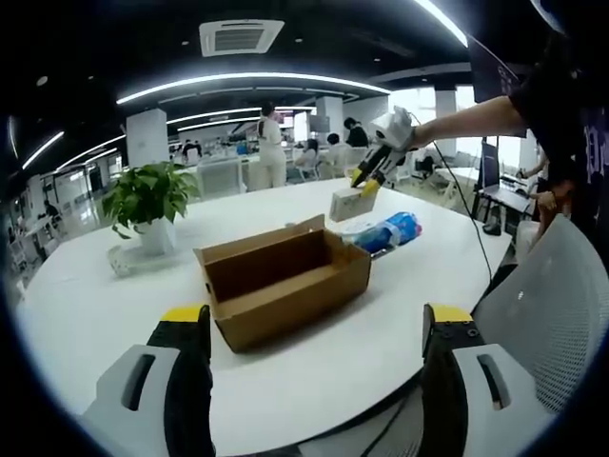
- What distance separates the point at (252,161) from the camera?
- The distance between the lens and the point at (252,161) is 2645 mm.
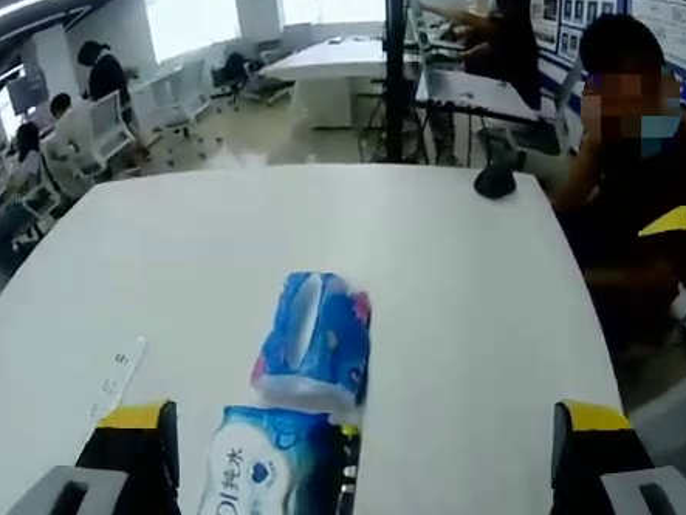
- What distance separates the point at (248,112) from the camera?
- The distance between the lens and the point at (248,112) is 3608 mm.
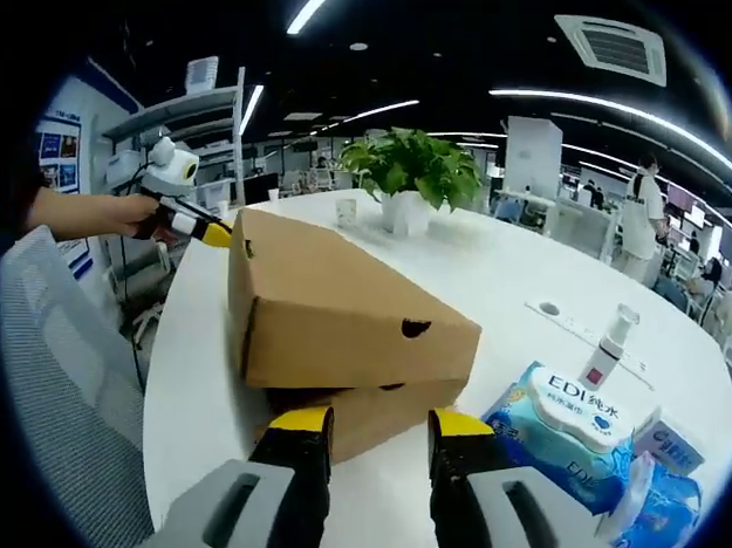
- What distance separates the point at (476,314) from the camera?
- The distance between the lens and the point at (476,314) is 335 mm.
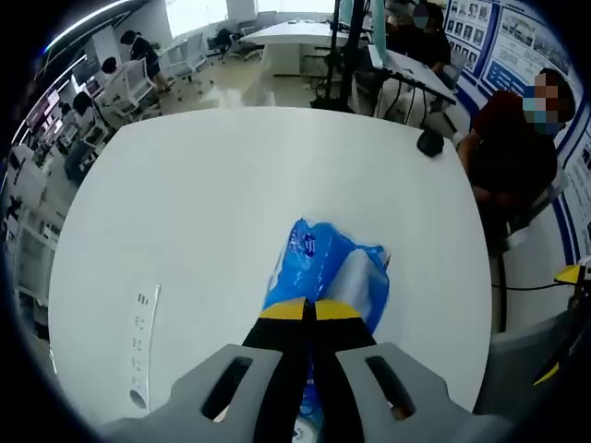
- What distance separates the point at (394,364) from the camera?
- The distance between the lens and the point at (394,364) is 44 mm.
